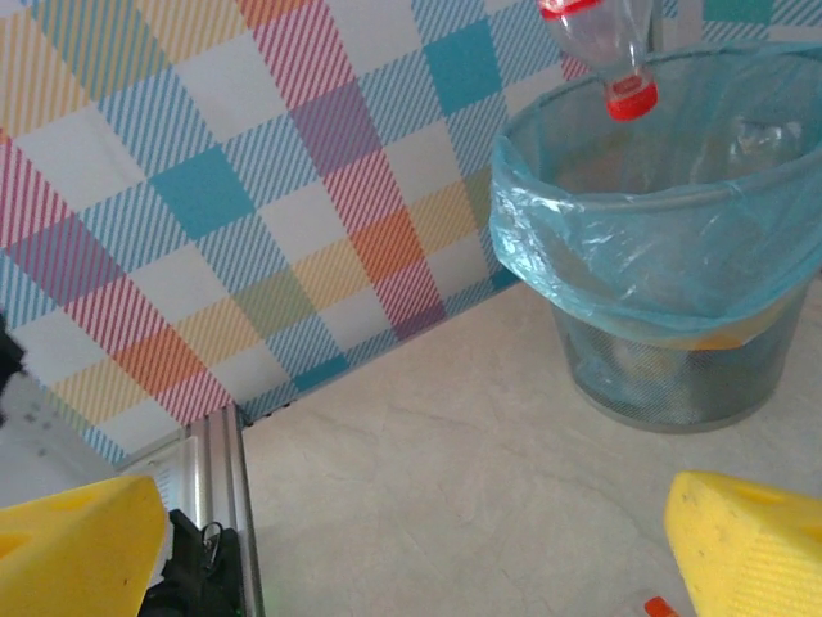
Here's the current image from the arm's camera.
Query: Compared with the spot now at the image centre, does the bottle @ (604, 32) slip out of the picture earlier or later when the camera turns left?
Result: earlier
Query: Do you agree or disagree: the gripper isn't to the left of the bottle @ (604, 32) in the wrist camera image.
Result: disagree
